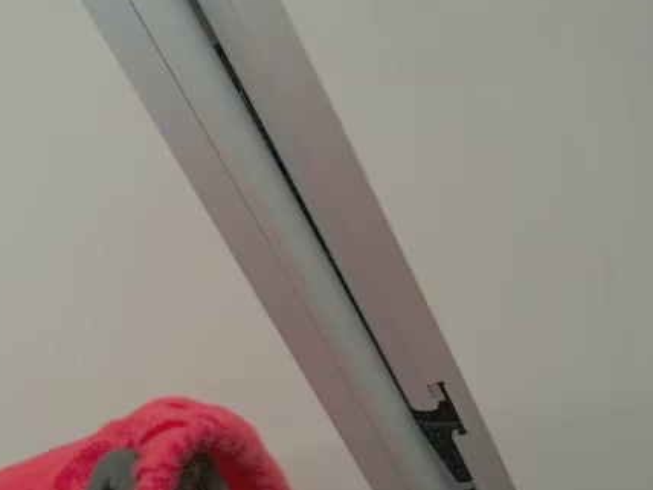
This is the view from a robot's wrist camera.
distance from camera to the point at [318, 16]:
34cm
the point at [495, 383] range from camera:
39cm
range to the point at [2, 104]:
36cm
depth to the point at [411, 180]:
36cm
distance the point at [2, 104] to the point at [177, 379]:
17cm
